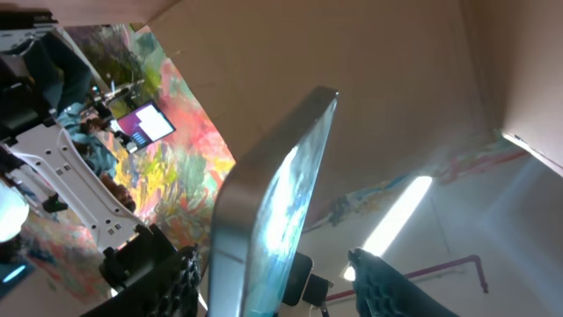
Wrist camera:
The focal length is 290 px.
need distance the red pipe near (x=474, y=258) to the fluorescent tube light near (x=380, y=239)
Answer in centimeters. 100
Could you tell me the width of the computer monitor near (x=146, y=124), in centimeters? 33
